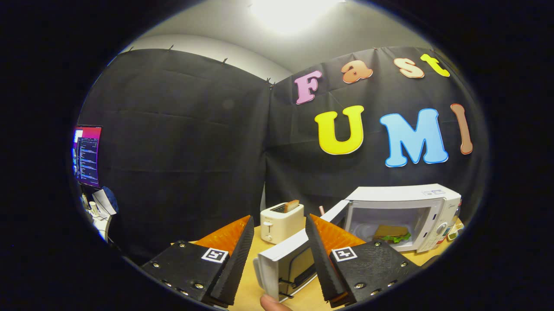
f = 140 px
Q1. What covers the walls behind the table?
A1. Black cloth hangs over the walls behind the table.

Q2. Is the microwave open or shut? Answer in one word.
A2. Open

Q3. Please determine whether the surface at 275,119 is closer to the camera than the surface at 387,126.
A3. no

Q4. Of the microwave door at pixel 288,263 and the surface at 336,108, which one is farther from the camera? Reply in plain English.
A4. Looks like the surface at 336,108.

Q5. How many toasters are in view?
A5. Just one.

